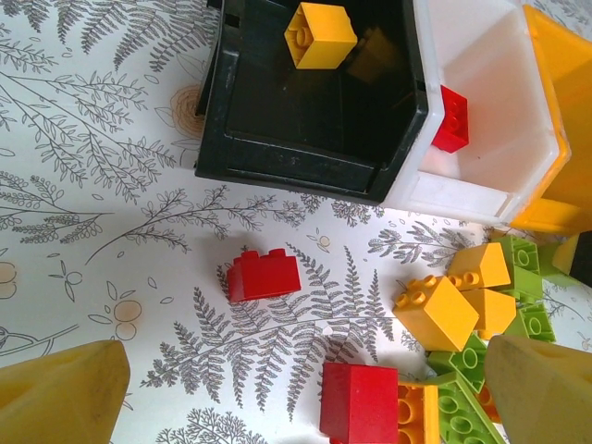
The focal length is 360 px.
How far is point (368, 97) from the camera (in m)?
0.251
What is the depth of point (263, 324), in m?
0.211
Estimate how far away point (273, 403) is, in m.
0.201
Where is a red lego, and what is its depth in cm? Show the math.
Position in the image: (358, 398)
Edge pixels: (321, 403), (397, 403)
Size in the image = 397 − 321 = 76 px
Physical size ≈ 4.3 cm
Distance = focal length × physical size / size in the image = 360 × 4.3 / 76 = 20.4 cm
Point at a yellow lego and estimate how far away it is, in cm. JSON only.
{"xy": [319, 34], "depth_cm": 25.0}
